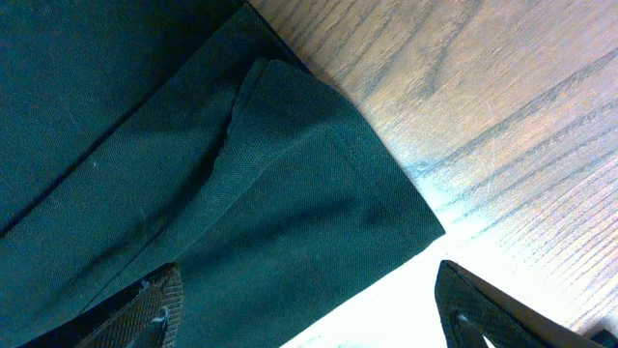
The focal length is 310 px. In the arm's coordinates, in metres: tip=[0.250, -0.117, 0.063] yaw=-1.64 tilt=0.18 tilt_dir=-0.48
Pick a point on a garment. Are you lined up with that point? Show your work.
Garment: pixel (191, 159)
Going straight down, the gripper lands at: (296, 202)
Gap right in the picture ≈ -0.052 m
Gap up in the picture ≈ 0.024 m
Picture right, in the arm's axes = (cos(yaw), sin(yaw)) = (cos(-1.64), sin(-1.64)) = (-0.069, -0.998)
Picture up, in the arm's axes = (-sin(yaw), cos(yaw)) = (0.998, -0.069)
Move = gap right · picture right + gap up · picture up = -0.052 · (-0.069, -0.998) + 0.024 · (0.998, -0.069) = (0.028, 0.050) m
New position = tip + move = (0.250, -0.117) + (0.028, 0.050) = (0.278, -0.067) m
Length of the move = √(0.028² + 0.050²) = 0.057 m
Lined up (within 0.02 m)? 0.057 ≥ 0.02, so no
